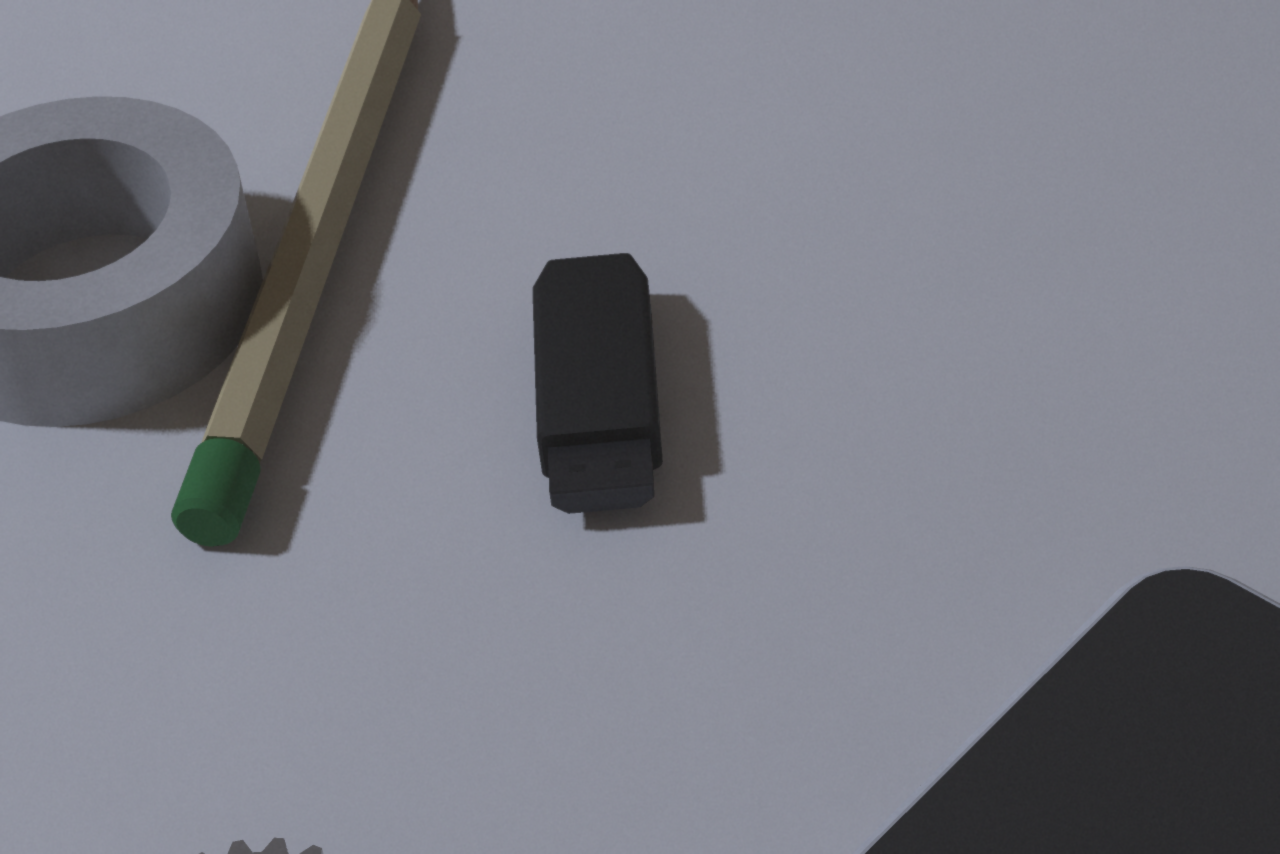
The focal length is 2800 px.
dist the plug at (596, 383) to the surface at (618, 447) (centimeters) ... 1
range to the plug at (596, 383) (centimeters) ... 39
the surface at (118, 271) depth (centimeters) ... 40
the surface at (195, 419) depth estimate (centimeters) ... 40
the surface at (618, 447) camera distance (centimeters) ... 38
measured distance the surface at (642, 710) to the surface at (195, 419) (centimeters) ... 9
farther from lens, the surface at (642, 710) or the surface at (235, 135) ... surface at (235, 135)
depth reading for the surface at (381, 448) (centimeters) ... 39
